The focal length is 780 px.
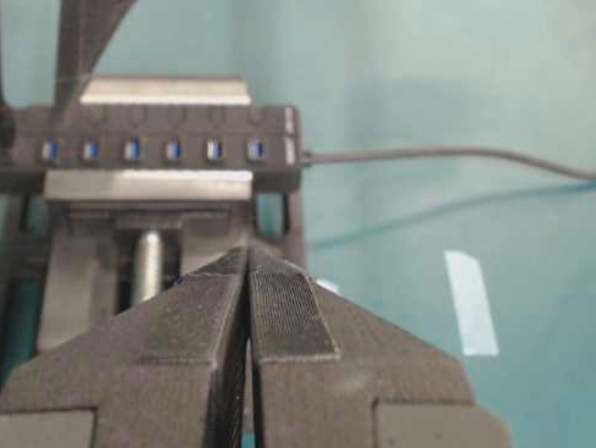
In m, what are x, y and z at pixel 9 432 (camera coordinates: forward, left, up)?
(0.076, 0.029, -0.021)

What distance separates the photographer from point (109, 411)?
0.079 m

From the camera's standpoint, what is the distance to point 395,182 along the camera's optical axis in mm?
448

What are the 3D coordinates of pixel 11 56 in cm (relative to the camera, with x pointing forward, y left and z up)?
(47.9, 17.9, 10.4)

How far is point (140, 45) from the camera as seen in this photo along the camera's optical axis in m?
0.493

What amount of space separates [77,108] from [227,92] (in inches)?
3.05

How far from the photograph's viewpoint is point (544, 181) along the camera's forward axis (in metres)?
0.456

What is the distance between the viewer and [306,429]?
7.8 centimetres

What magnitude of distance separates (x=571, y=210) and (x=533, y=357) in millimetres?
99

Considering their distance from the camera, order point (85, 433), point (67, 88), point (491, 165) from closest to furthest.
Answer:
point (85, 433)
point (67, 88)
point (491, 165)

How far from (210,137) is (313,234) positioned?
80 millimetres

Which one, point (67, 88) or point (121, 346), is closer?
point (121, 346)

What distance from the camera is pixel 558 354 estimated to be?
0.394 m

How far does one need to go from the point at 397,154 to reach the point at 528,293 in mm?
101

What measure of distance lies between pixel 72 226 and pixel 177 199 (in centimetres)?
5.6

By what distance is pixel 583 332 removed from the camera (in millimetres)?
403

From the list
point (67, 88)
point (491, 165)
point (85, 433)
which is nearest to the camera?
point (85, 433)

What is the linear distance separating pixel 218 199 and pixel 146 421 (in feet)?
0.955

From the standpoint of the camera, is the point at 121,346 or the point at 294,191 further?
the point at 294,191

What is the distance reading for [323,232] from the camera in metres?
0.424

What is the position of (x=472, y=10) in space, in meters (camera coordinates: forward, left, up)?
(0.536, -0.119, 0.146)

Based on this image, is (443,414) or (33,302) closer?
(443,414)

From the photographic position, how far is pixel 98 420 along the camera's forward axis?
0.078 m
